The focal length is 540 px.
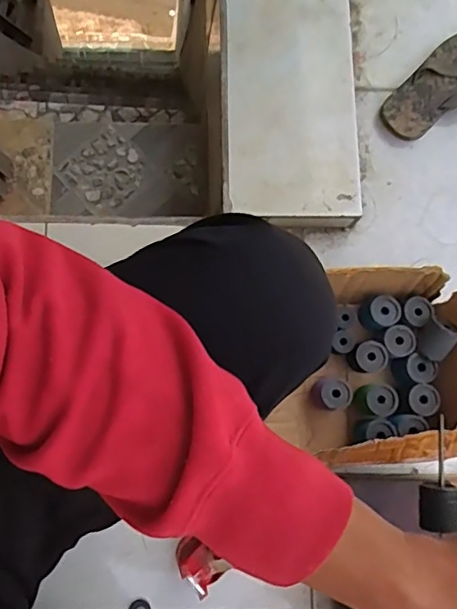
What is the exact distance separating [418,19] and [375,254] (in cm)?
42.3

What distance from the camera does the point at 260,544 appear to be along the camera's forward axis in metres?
0.284

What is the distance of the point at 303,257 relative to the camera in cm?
36.8

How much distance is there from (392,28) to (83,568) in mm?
987

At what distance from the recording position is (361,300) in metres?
0.840

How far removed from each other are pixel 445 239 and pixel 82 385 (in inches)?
29.87

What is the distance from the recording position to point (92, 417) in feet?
0.921

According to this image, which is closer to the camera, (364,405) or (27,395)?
(27,395)

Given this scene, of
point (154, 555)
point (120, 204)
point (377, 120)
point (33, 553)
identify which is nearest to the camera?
point (33, 553)

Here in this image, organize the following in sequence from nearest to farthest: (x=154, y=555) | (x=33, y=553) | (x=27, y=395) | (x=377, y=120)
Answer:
(x=27, y=395) → (x=33, y=553) → (x=154, y=555) → (x=377, y=120)

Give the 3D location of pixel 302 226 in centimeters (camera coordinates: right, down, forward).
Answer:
(10.7, -11.7, 83.5)

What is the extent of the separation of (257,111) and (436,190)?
1.045ft

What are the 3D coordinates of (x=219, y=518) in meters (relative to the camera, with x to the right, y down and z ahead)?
(-0.007, 0.111, 0.284)

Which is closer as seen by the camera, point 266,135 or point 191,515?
point 191,515

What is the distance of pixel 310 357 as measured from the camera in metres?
0.373

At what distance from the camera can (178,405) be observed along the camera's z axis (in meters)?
0.283

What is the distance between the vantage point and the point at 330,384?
786 millimetres

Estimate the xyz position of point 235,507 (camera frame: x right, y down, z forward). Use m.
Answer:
(0.002, 0.105, 0.281)

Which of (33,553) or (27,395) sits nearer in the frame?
(27,395)

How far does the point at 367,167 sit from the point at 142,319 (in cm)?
69.6

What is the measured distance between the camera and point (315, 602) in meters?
0.784

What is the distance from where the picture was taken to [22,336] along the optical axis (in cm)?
27.0

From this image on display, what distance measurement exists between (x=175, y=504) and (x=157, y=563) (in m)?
0.542
